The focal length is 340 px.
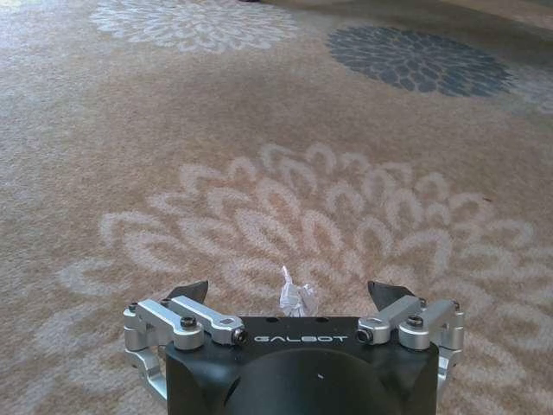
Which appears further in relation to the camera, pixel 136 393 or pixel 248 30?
pixel 248 30

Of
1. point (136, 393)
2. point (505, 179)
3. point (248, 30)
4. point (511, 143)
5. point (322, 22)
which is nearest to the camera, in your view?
point (136, 393)

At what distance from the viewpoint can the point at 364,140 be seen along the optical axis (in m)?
0.45

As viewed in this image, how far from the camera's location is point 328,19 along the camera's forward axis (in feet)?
2.79

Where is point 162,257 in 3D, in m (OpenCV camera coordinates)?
(-0.092, 0.039, 0.282)

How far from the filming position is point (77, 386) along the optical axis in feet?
0.68

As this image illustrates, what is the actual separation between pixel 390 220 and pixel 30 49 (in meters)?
0.65

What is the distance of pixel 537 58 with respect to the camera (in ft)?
2.48

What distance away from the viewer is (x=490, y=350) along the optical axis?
243 millimetres

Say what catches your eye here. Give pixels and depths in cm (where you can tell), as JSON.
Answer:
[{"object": "floor", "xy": [259, 129], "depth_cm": 44.5}, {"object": "white paper scrap", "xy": [295, 297]}]

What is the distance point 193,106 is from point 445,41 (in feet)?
2.18

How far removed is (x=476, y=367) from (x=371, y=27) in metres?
0.82

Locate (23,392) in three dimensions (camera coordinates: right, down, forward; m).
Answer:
(-0.149, 0.109, 0.201)

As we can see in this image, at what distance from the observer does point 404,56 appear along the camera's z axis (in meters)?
0.70

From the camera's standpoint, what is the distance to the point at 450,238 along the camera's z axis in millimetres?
325

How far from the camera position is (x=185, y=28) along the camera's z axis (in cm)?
71.4

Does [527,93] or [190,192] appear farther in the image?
[527,93]

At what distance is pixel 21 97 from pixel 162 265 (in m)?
0.37
